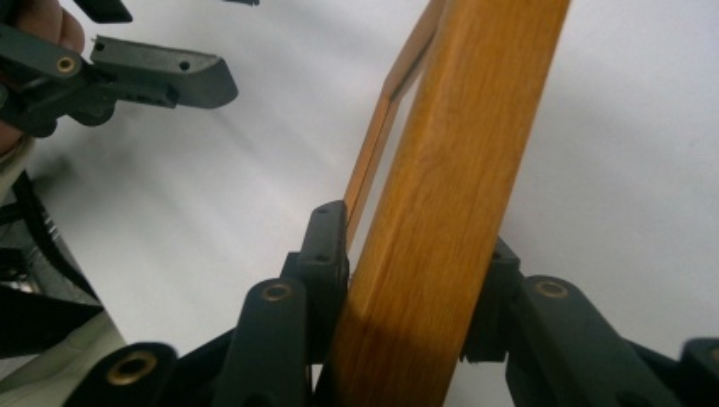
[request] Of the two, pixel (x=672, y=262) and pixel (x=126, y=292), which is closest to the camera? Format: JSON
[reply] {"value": "pixel (x=672, y=262)"}
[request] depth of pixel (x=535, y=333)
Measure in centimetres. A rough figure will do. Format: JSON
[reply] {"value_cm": 6}
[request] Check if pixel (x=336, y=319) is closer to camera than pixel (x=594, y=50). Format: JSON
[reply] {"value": true}
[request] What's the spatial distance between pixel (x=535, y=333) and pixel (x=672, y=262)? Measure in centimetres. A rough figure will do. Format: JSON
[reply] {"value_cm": 13}
